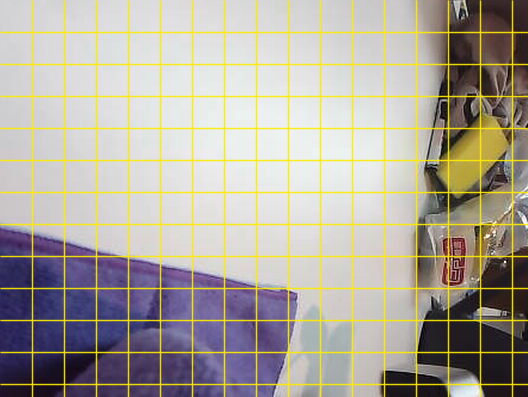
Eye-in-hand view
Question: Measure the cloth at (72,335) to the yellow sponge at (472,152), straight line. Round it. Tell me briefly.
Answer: Close to 0.65 m.

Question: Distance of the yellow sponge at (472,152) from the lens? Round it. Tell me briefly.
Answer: 0.74 m from the camera.

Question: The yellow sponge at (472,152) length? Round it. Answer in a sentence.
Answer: It comes to about 0.11 m.

